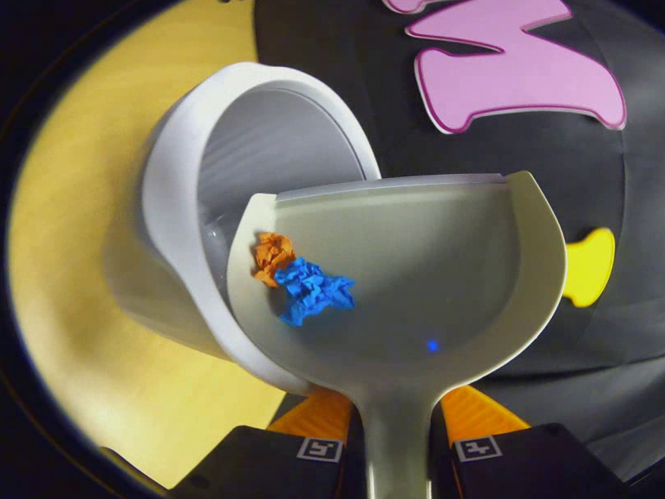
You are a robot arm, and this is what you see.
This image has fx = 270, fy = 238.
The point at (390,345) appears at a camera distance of 14.6 centimeters.
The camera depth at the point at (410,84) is 33.6 centimeters.
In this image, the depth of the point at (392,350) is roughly 14.3 centimeters.
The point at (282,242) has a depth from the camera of 18.7 centimeters.
